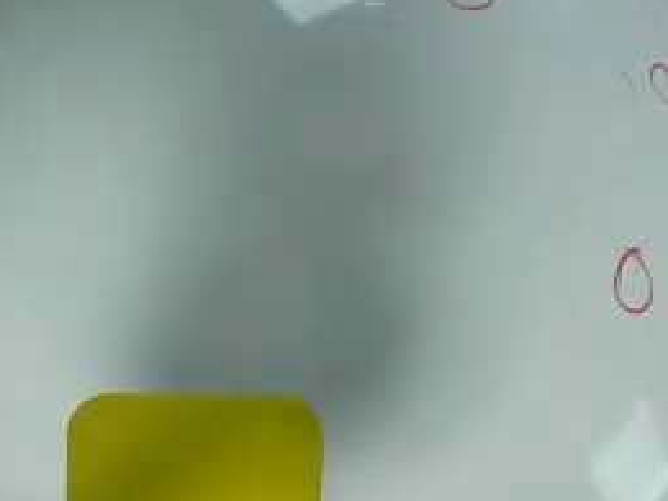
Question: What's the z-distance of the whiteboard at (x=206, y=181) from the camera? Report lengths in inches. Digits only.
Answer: 7.9

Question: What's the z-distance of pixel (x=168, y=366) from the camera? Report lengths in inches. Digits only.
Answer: 7.1

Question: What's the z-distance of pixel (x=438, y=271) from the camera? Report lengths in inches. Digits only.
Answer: 8.7

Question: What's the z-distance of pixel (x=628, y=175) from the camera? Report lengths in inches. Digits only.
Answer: 10.7

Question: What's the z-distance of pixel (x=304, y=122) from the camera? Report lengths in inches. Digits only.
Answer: 8.6

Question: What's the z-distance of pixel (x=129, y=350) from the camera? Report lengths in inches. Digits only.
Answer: 7.0

